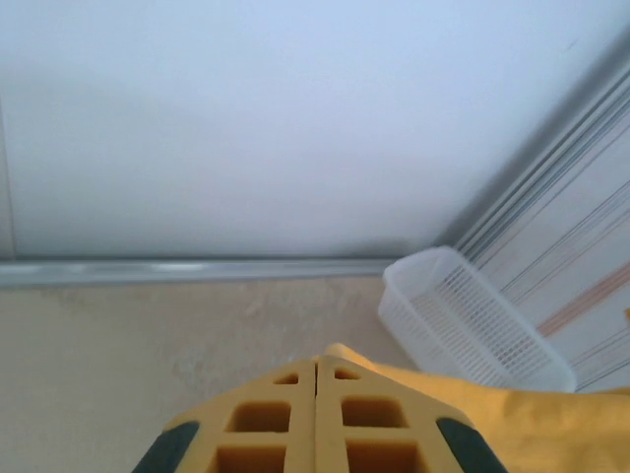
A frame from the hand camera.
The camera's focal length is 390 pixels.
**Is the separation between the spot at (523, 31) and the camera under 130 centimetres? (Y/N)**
Y

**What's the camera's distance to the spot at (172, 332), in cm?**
55.2 centimetres

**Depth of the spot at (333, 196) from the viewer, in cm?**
75.0 centimetres

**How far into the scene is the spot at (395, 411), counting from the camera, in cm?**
7.0 centimetres

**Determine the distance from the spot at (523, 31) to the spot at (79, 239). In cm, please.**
79.5 centimetres

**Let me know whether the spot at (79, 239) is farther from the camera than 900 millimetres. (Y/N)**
N

